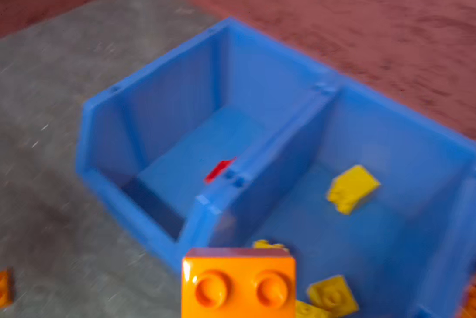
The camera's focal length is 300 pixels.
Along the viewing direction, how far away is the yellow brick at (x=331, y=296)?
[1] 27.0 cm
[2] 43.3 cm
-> 1
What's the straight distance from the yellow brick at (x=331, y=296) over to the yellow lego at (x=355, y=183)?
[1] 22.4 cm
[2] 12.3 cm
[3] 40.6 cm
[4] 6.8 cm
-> 2
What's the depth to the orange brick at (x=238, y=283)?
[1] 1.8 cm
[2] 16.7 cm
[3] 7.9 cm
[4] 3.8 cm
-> 3
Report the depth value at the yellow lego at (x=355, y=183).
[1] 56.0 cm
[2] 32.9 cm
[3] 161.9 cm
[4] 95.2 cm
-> 2
